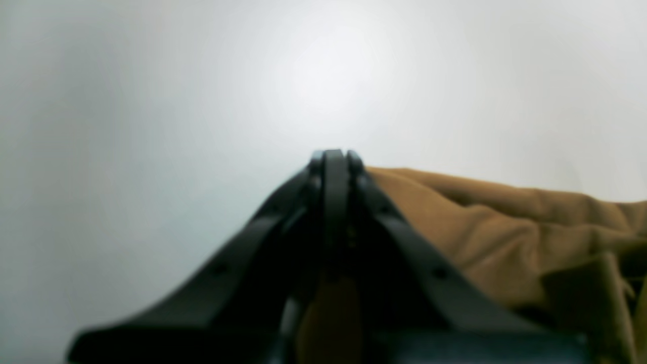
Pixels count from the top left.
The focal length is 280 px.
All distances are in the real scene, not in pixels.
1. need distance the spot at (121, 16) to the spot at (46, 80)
35 mm
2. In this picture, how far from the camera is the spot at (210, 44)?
110 mm
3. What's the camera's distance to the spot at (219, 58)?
110 mm
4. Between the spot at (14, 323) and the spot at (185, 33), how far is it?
117 mm
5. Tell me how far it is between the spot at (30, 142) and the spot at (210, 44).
71 mm
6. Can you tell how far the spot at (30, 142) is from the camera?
93 mm
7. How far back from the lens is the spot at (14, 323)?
87 mm
